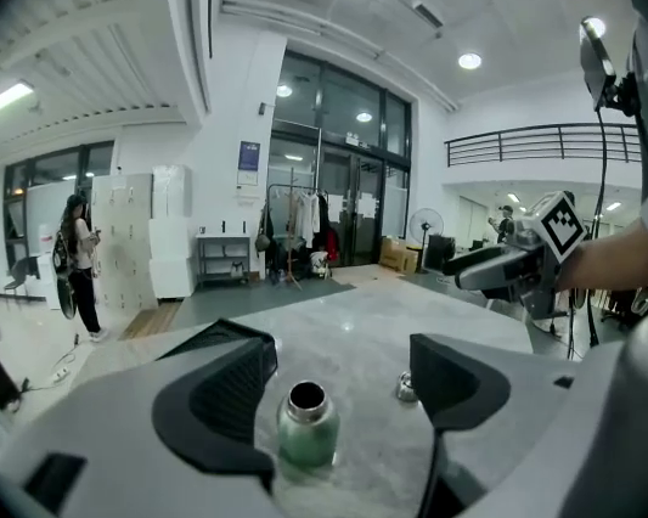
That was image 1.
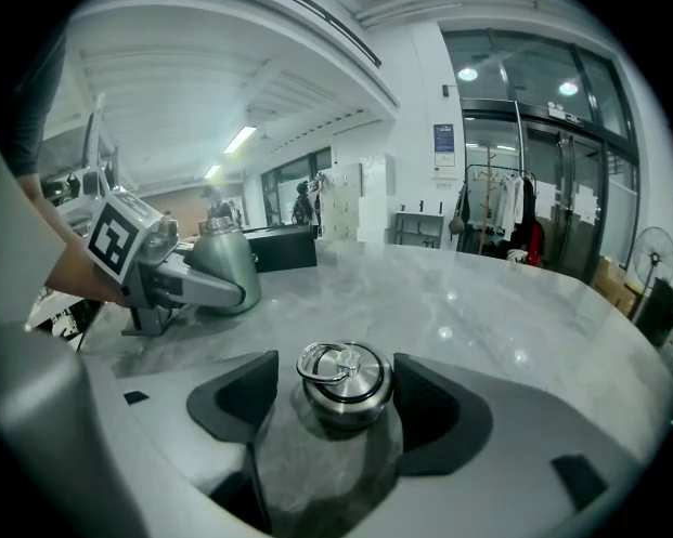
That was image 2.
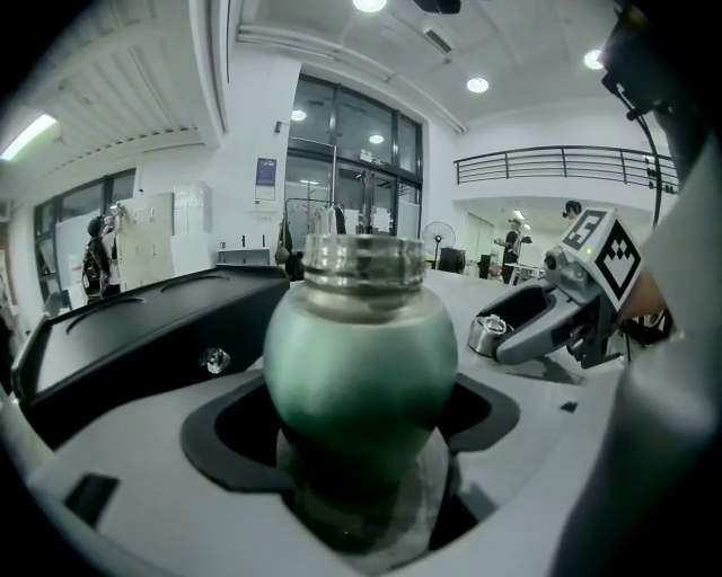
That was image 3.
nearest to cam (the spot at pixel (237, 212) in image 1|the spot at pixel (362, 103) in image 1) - the spot at pixel (237, 212) in image 1
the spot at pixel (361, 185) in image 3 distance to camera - 11.0 feet
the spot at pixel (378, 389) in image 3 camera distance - 0.2 feet
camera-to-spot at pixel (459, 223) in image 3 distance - 16.7 feet
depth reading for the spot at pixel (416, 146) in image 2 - 6.8 feet
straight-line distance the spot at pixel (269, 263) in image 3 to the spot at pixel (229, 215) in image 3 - 3.0 feet
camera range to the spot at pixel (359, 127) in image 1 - 11.3 feet
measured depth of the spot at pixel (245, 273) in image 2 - 0.6 feet
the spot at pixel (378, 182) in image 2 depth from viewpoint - 7.7 feet
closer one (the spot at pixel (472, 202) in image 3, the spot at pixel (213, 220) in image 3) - the spot at pixel (213, 220) in image 3
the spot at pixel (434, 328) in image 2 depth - 0.5 feet
